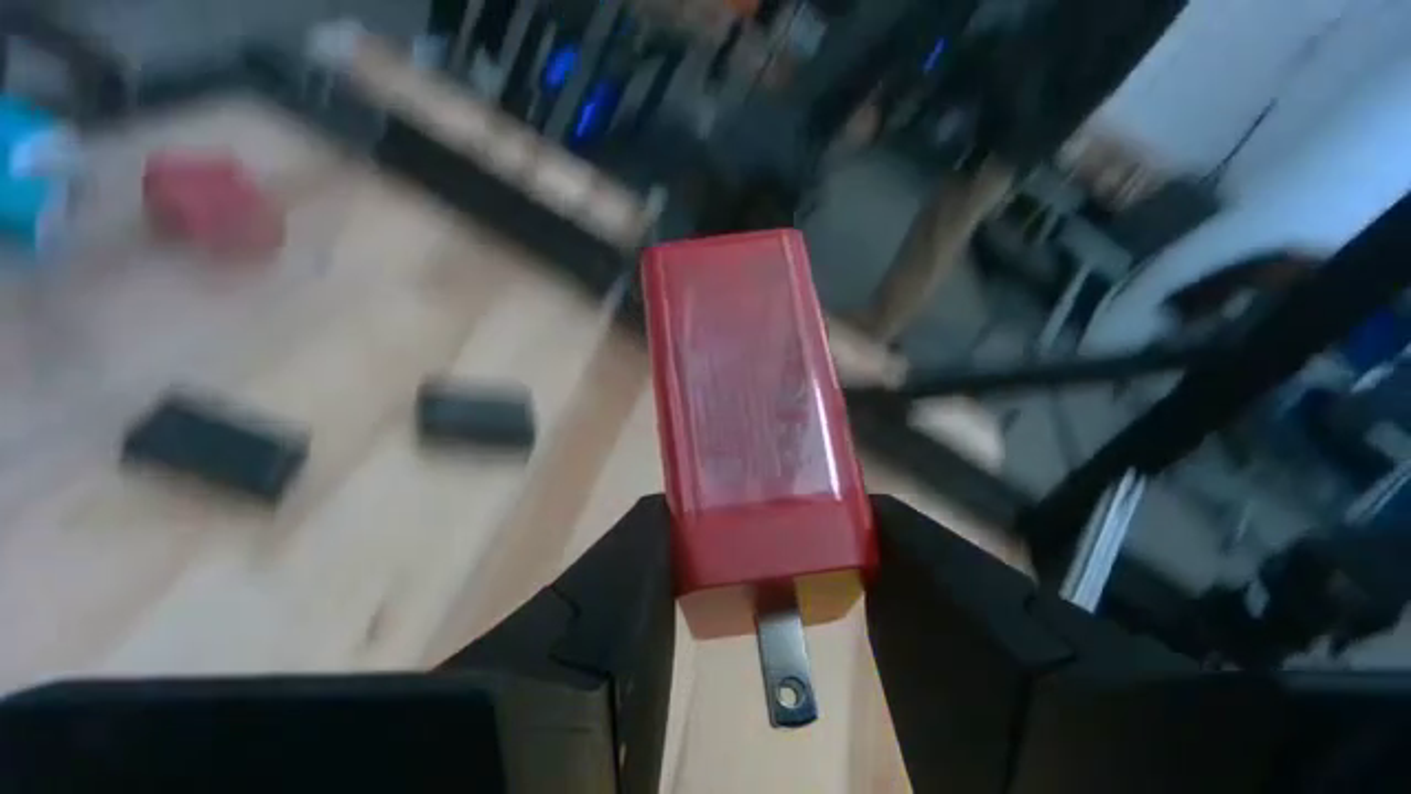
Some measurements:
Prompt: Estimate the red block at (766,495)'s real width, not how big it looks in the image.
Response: roughly 2.6 cm

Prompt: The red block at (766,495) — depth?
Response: roughly 9.5 cm

